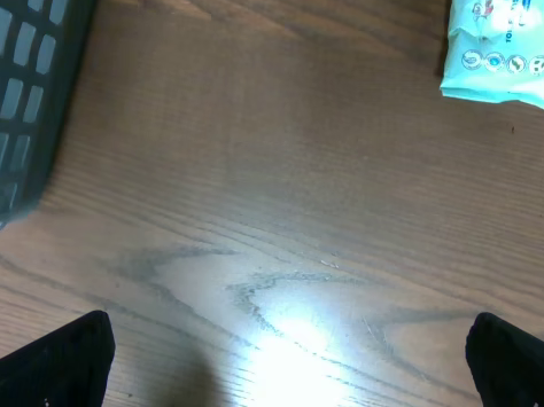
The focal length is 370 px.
What's the along-axis gap between the gripper tips and the packet seen at (503, 26)?
A. 11.1 cm B. 21.4 cm
B
how much to nudge the hand left or right for the packet seen at (503, 26)
A. 15.1 cm left B. 15.1 cm right
B
